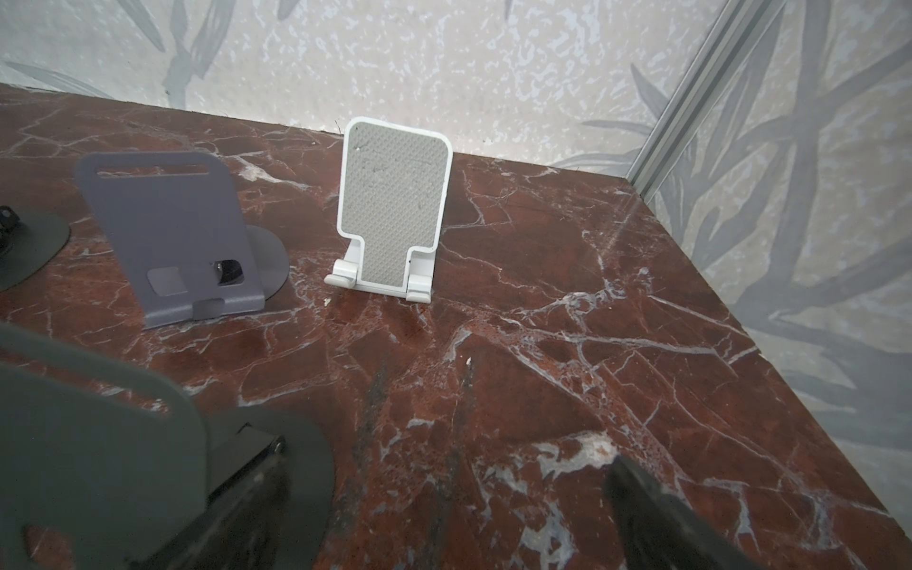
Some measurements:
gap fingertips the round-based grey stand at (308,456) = 0.093 m.
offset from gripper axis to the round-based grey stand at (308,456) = 0.064 m to the left and 0.051 m down.
